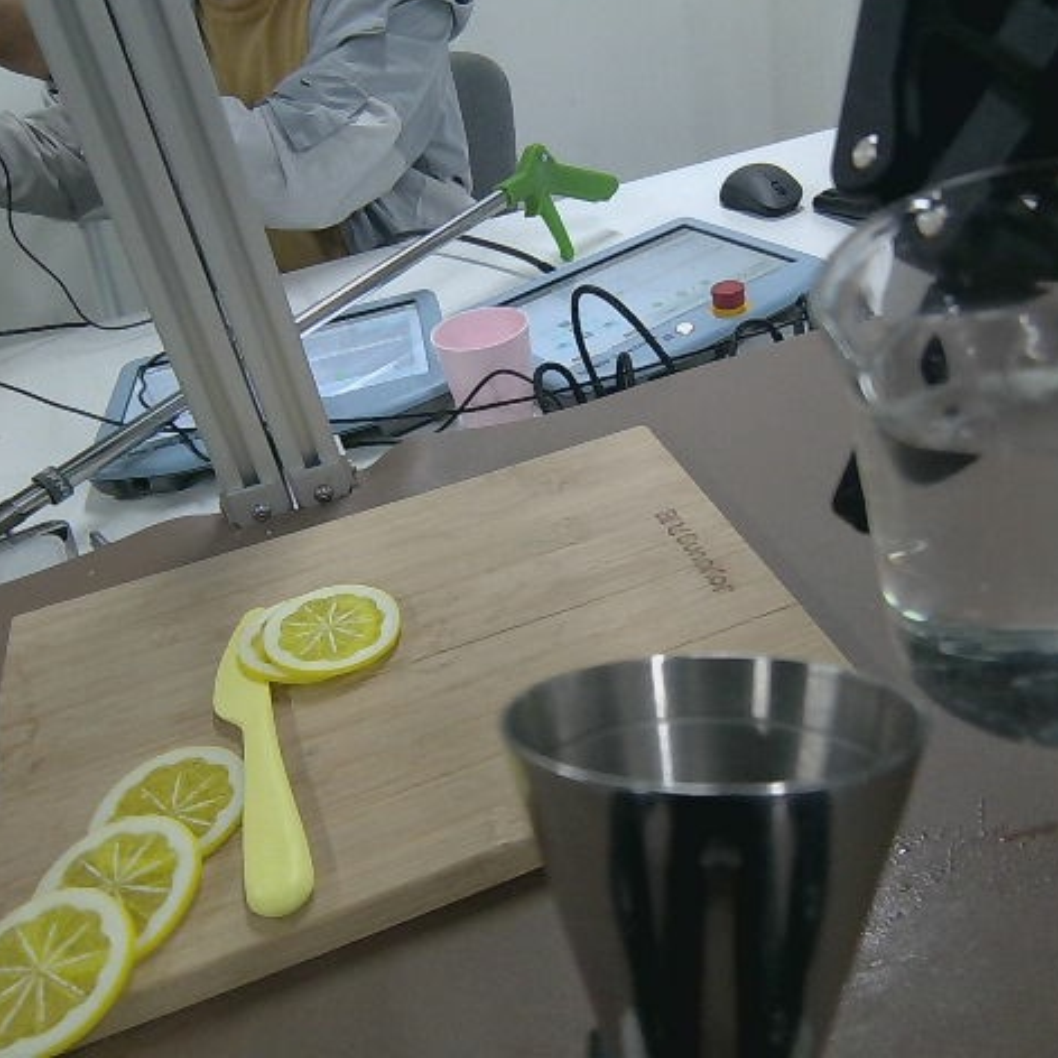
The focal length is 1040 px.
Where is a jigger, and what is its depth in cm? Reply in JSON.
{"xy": [716, 799], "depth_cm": 10.0}
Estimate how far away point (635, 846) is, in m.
0.104
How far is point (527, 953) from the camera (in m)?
0.336
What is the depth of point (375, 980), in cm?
33.5
